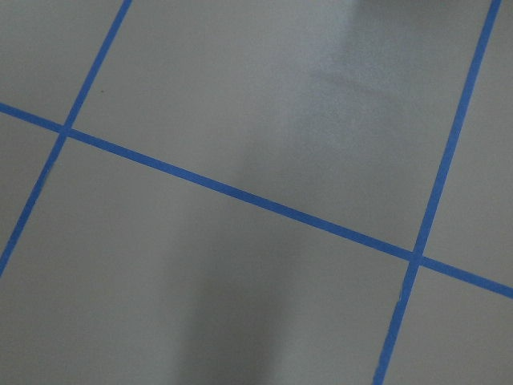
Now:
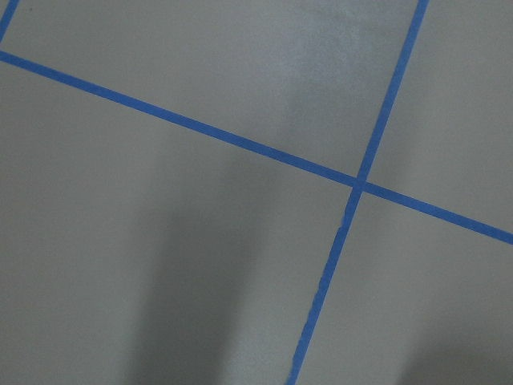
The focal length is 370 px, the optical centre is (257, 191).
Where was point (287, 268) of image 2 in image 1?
[346, 342]
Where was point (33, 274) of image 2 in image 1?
[98, 345]
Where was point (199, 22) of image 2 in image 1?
[256, 103]
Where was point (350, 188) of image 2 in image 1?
[407, 261]
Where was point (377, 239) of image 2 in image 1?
[435, 314]
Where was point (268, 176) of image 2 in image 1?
[325, 250]
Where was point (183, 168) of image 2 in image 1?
[242, 241]
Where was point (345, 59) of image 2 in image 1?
[396, 136]
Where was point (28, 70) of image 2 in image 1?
[98, 148]
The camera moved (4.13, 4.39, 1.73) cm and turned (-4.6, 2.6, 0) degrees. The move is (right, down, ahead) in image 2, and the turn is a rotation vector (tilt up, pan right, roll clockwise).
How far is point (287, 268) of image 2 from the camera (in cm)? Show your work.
Match in image 1: (346, 342)
Lens distortion: small
With the camera's turn undone = (346, 342) rotated by (4.6, -2.6, 0) degrees = (326, 307)
Parallax in x = 326 − 287 = 39 px
Pixels from centre = 326 − 257 = 69 px
Depth = (focal length × move right − pixels from centre × move ahead) ÷ parallax = (370 × 4.13 − 69 × 1.73) ÷ 39 = (1528.1 − 119.37) ÷ 39 = 1408.73 ÷ 39 = 36.1 cm
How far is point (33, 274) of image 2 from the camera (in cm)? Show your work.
Match in image 1: (98, 345)
Lens distortion: small
With the camera's turn undone = (98, 345) rotated by (4.6, -2.6, 0) degrees = (83, 314)
Parallax in x = 83 − 33 = 50 px
Pixels from centre = 83 − 257 = -174 px
Depth = (focal length × move right − pixels from centre × move ahead) ÷ parallax = (370 × 4.13 − (-174) × 1.73) ÷ 50 = (1528.1 − (-301.02)) ÷ 50 = 1829.12 ÷ 50 = 36.6 cm
